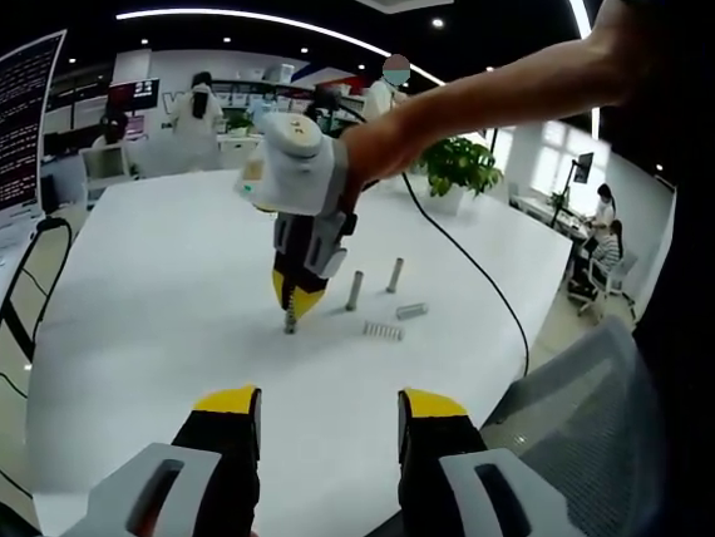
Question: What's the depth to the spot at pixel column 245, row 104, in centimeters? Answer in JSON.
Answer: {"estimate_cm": 429.7}

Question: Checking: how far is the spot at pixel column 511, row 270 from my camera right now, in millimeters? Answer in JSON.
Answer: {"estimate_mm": 629}

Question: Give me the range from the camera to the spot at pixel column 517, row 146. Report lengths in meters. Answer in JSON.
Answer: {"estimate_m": 4.360}

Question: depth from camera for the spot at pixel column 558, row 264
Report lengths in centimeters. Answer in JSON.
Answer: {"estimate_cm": 81.7}

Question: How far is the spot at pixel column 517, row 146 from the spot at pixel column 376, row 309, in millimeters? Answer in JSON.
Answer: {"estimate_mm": 5801}

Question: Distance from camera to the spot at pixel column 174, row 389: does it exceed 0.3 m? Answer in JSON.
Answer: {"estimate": false}

